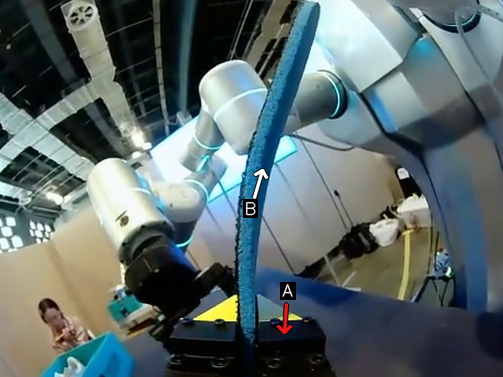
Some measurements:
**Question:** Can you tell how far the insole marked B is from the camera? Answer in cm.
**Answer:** ~8 centimetres.

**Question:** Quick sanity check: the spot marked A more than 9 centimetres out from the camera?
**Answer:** No.

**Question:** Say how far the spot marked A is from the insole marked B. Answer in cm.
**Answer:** ~6 centimetres.

